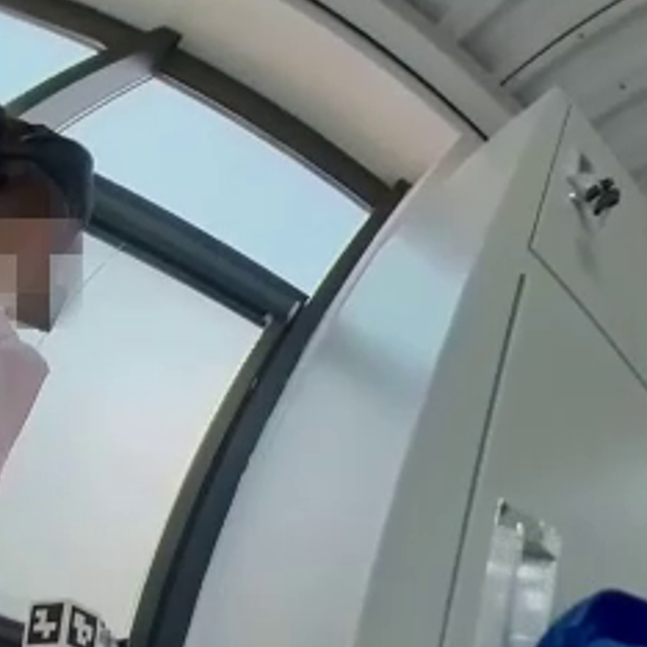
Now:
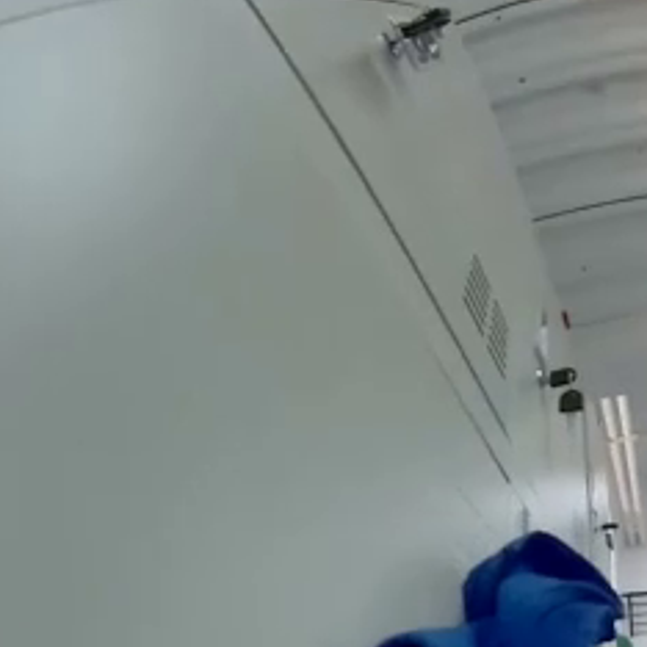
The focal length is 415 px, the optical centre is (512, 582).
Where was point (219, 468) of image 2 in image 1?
[612, 511]
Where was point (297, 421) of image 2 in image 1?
[625, 487]
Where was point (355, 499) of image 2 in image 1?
[644, 515]
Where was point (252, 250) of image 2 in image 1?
[599, 418]
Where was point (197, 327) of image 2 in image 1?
[598, 461]
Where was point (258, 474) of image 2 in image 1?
[620, 511]
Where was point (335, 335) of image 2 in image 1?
[627, 442]
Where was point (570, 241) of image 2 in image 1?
out of view
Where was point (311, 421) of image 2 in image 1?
[628, 486]
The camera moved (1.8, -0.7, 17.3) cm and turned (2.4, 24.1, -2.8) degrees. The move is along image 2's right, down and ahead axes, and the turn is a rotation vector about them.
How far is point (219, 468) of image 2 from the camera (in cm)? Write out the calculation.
In image 1: (612, 511)
Lens distortion: too large to triangulate
Estimated depth ≈ 7.5 cm
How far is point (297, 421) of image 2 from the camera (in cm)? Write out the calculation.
In image 1: (625, 487)
Lens distortion: too large to triangulate
Estimated depth ≈ 9.6 cm
